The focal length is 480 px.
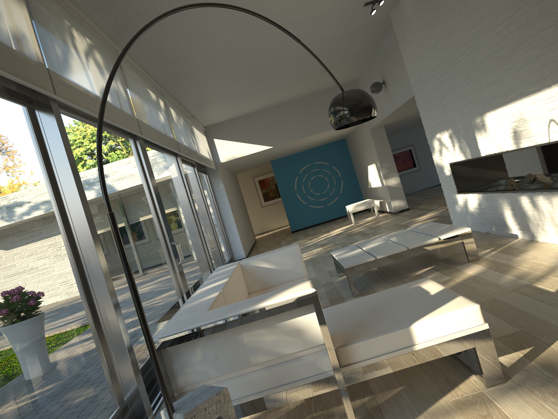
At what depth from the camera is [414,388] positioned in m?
2.36

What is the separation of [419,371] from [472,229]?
3875mm

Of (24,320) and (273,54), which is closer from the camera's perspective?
(24,320)

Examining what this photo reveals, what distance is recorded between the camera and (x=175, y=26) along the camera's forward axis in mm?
4884

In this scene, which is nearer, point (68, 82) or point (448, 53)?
point (68, 82)

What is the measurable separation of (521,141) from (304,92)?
636 cm

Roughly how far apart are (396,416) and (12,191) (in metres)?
2.17

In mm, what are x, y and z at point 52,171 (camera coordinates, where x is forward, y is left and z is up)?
(2959, 1390, 197)

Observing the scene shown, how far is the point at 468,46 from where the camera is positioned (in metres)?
4.68

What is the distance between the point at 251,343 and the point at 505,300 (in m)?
1.92

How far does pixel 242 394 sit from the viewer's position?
216 cm

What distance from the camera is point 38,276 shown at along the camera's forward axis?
248 cm

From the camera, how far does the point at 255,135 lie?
10617 mm

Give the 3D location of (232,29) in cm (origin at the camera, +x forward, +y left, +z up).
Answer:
(542, 52, 195)

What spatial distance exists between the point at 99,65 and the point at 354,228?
280 inches

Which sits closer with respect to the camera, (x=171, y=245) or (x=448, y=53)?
(x=171, y=245)

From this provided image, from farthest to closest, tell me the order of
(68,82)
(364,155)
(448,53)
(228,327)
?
(364,155), (448,53), (68,82), (228,327)

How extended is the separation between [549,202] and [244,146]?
24.0 feet

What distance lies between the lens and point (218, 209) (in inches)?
419

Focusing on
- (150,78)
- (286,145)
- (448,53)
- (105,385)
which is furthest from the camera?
(286,145)

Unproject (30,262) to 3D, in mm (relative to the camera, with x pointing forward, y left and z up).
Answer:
(2448, 1257, -301)

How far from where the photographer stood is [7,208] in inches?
94.1

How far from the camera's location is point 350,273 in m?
4.48
